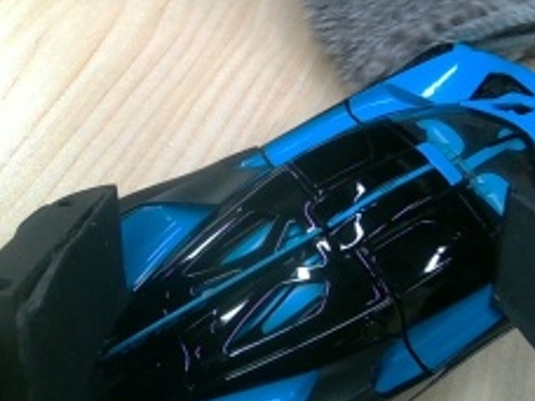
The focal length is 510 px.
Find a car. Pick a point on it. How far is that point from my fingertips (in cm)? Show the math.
Where the fingertips would meet: at (304, 219), depth ~ 11.4 cm
Car: at (310, 252), depth ~ 10.0 cm
Ahead = object depth - fingertip depth = 10.0 - 11.4 = -1.4 cm
Right of the fingertips ~ 0.0 cm
Down from the fingertips ~ 0.6 cm
Total distance = sqrt(ahead**2 + right**2 + down**2) = sqrt((-1.4)**2 + 0.0**2 + 0.6**2) = 1.5 cm
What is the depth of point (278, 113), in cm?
15.8
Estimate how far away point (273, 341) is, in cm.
9.3
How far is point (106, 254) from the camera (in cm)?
8.4
